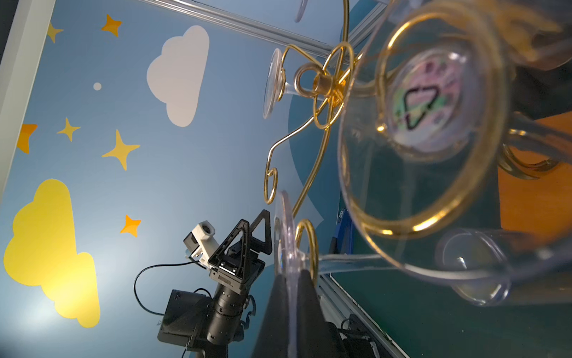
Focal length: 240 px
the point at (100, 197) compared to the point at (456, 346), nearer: point at (456, 346)
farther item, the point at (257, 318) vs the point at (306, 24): point at (257, 318)
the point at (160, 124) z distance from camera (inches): 28
